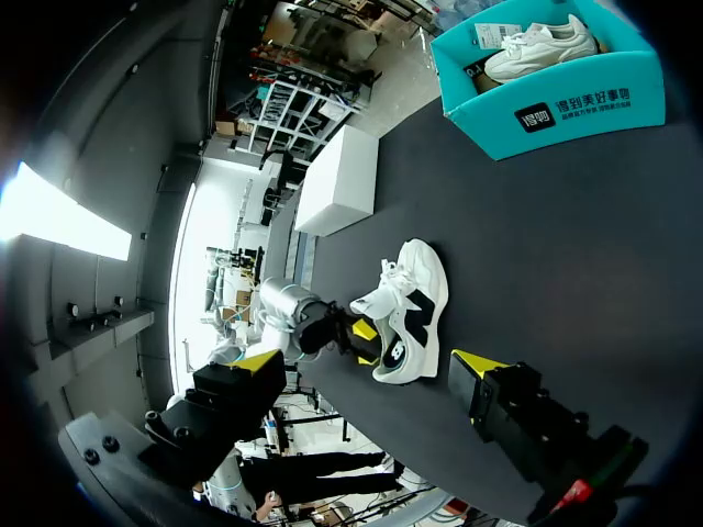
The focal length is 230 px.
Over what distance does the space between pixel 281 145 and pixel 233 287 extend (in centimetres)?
305.1

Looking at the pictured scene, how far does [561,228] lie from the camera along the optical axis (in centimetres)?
25.2

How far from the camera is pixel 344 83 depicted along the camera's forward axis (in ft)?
8.441

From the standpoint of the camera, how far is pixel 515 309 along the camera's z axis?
30.8cm

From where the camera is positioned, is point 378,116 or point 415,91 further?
point 378,116

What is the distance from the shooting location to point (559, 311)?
244mm

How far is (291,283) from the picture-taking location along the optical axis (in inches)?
22.70

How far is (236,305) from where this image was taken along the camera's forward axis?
3881 mm

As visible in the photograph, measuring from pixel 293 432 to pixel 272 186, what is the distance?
450.1 cm

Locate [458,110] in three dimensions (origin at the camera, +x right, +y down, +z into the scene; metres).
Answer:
(0.131, -0.231, 0.255)

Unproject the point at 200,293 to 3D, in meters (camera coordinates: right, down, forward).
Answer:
(-3.222, 0.451, 3.583)

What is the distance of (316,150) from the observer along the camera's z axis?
429.9 cm

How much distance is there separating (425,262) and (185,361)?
7.670ft

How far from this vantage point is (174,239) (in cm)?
335.6

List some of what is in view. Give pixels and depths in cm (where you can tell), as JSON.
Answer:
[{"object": "shoe", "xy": [411, 313], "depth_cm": 40.0}, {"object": "teal box", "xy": [572, 103]}, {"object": "white box", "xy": [337, 181], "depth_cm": 62.8}]

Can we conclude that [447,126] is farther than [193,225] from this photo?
No

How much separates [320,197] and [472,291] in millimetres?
549

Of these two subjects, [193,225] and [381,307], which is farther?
[193,225]
